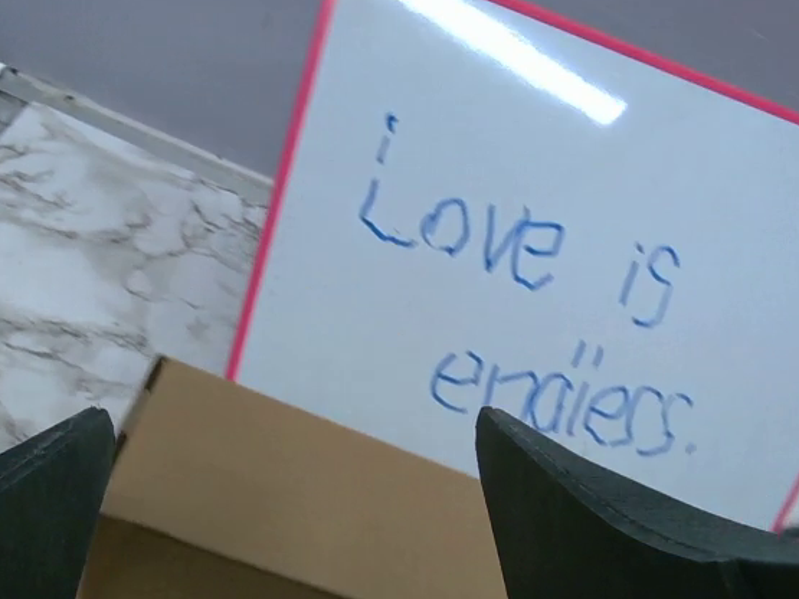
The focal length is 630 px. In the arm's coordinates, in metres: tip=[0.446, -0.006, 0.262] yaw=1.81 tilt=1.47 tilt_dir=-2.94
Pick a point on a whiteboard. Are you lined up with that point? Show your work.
Whiteboard: at (570, 278)
Where the gripper would land if lowered straight down: (235, 498)
Error right in the image ≈ 0.190 m
Error up in the image ≈ 0.160 m
Image right, in the arm's axes = (cos(yaw), sin(yaw)) = (cos(1.81), sin(1.81)) = (-0.237, 0.972)
Image up, in the arm's axes = (-sin(yaw), cos(yaw)) = (-0.972, -0.237)
Move = error right × image right + error up × image up = 0.190 × (-0.237, 0.972) + 0.160 × (-0.972, -0.237) = (-0.201, 0.147) m
New position = tip + move = (0.446, -0.006) + (-0.201, 0.147) = (0.245, 0.141) m
Distance to move = √((-0.201)² + 0.147²) = 0.249 m
Lined up (within 0.02 m)? 0.249 ≥ 0.02, so no
